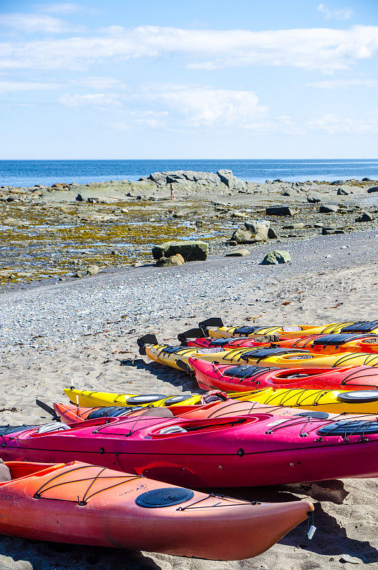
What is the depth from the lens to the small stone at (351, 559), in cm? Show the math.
Edge pixels: (339, 557), (362, 561)
Real size across the line of sight: about 14.8 cm
Size in pixels = sqrt((362 - 339)^2 + (561 - 557)^2) = 23 px
Focal length: about 510 px
Depth = focal length * real size / size in pixels = 510 * 14.8 / 23 = 328.2 cm
